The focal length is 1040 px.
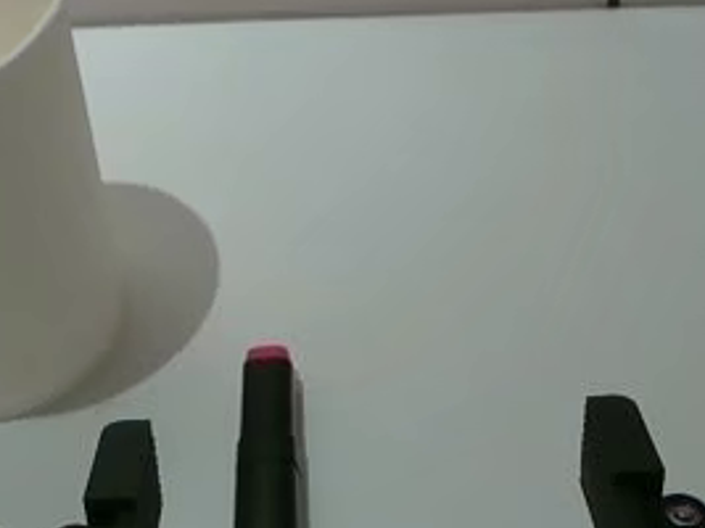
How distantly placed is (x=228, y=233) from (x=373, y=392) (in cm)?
7.7

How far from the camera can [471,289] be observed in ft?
0.992

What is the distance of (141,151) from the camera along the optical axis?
35.9 cm

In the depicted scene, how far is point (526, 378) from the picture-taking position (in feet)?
0.918

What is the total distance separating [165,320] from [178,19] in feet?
0.513

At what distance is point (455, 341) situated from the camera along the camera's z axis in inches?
11.43

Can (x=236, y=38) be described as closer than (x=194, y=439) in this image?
No

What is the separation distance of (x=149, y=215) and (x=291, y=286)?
0.059m

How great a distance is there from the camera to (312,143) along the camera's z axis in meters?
0.352

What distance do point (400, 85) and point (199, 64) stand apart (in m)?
0.078

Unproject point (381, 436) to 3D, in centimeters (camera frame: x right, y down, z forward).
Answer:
(0.7, 4.4, 27.4)

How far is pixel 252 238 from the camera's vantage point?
325 mm

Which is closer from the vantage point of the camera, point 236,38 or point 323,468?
point 323,468

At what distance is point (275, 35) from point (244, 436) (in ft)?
0.615

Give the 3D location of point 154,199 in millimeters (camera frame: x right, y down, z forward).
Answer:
(-65, -22, 341)

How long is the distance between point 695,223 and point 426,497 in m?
0.118

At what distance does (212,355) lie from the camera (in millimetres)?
297

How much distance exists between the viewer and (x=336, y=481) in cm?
26.7

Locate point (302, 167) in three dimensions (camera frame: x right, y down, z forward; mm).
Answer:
(-17, -32, 344)

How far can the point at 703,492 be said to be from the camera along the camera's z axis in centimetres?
25.4
